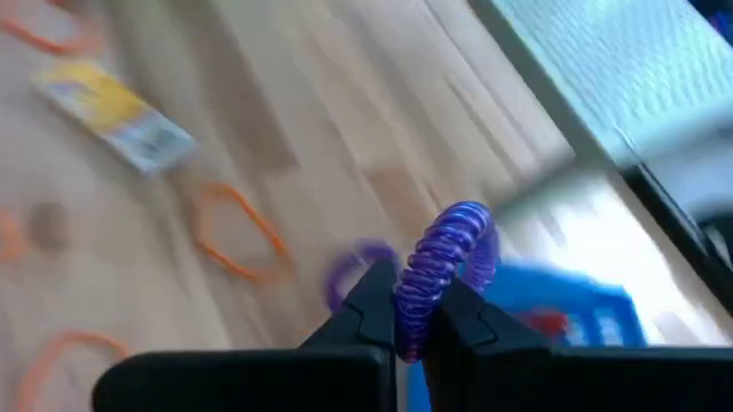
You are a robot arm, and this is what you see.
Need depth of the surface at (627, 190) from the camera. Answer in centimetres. Seen from the camera, the surface at (627, 190) lies at a depth of 39.5 centimetres.
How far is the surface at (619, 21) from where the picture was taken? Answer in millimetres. Along the camera's viewing axis, the surface at (619, 21) is 248 millimetres out.
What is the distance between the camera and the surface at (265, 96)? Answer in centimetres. The surface at (265, 96) appears at a camera distance of 29.4 centimetres.
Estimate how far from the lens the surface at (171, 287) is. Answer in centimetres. The estimated depth of the surface at (171, 287) from the camera is 21.3 centimetres.
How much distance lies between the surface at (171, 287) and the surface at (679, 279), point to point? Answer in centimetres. Measured in 3D, the distance from the surface at (171, 287) to the surface at (679, 279) is 44.6 centimetres.
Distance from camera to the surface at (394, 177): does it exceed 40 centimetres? No
